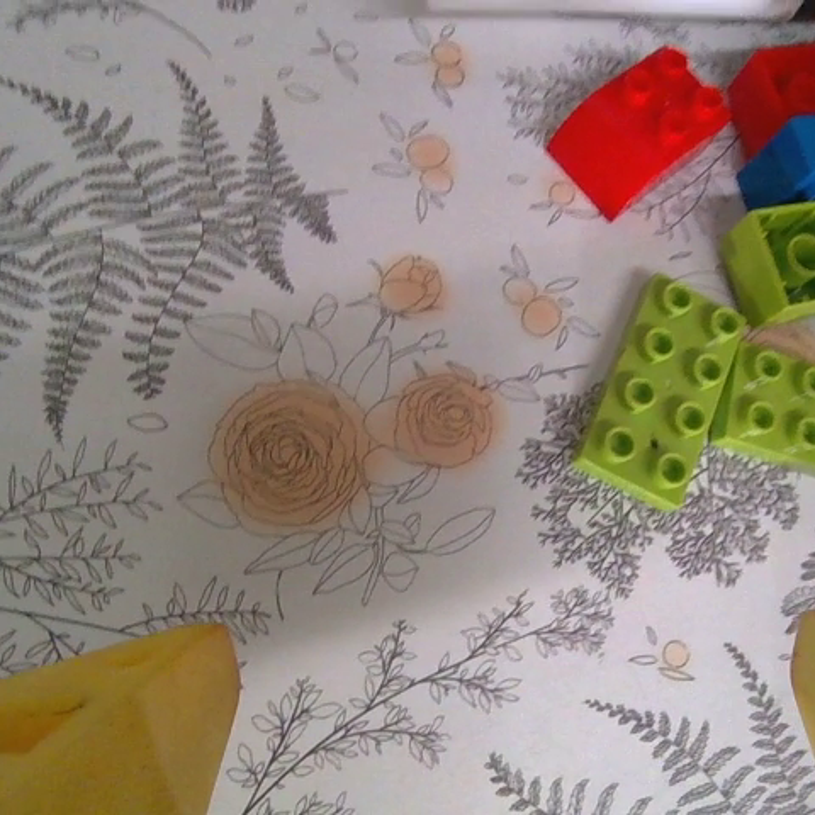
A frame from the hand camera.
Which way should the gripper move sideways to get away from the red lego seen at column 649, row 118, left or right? left
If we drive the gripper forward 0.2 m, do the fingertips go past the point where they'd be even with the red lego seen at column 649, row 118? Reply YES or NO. YES
